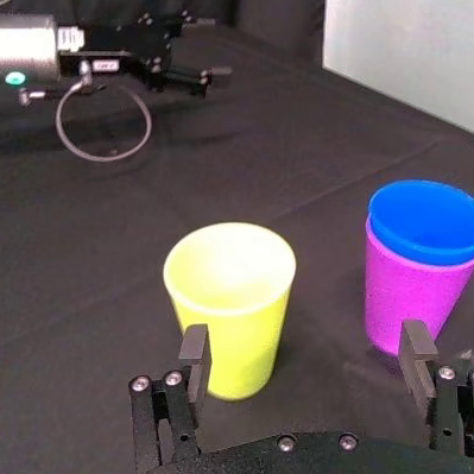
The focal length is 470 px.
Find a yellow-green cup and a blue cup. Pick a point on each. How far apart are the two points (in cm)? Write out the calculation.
Yellow-green cup: at (229, 271), depth ≈ 26.3 cm
Blue cup: at (428, 221), depth ≈ 28.4 cm
Difference in the image plane ≈ 12.1 cm
Depth difference = 28.4 − 26.3 = 2.1 cm
Total distance = √(difference in the image plane² + depth difference²) = √(12.1² + 2.1²) = 12.3 cm
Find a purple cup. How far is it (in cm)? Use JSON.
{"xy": [406, 289], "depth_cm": 24.5}
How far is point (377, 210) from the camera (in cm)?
26.5
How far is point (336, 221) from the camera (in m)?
0.394
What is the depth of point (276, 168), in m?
0.463
